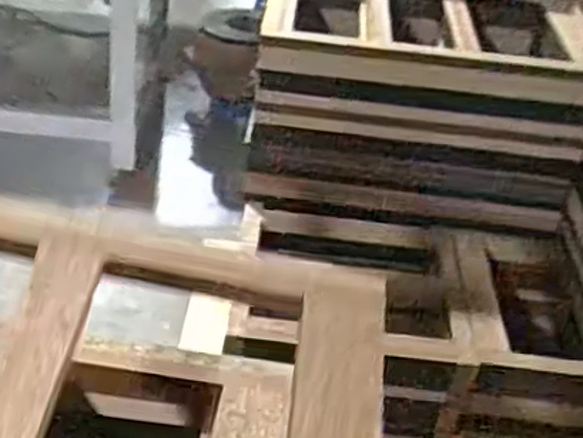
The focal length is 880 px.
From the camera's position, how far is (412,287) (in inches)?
58.30

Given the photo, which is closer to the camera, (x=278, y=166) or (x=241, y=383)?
(x=241, y=383)

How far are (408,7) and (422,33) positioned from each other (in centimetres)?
5.8

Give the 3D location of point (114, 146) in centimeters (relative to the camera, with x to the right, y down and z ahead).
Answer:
(-59.2, -24.4, 292.4)

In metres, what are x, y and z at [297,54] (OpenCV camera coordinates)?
(0.010, -0.283, 1.524)

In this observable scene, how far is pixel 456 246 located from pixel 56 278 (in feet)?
3.564

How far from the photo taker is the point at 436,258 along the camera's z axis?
1467mm

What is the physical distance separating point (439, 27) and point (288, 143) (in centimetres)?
35.2

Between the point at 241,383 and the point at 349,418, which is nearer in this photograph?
the point at 349,418

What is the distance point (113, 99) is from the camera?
2.893 meters

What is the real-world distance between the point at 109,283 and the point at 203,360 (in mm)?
1708

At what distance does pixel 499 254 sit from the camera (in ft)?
4.981

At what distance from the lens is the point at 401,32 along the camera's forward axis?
165.7cm

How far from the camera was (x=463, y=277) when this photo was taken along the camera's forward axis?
1.474 m

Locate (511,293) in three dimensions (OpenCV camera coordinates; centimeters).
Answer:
(36.8, 12.5, 150.2)

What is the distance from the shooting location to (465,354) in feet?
4.252

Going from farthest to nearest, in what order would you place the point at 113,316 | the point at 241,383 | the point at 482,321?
the point at 113,316
the point at 482,321
the point at 241,383

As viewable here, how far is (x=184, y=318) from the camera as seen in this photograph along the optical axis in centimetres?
225.0

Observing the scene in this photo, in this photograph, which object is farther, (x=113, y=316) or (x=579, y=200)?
(x=113, y=316)

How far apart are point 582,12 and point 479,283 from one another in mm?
569

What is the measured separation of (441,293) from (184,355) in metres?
0.851

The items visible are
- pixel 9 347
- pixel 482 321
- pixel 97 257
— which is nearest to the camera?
pixel 9 347

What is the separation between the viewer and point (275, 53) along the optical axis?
154.4 cm
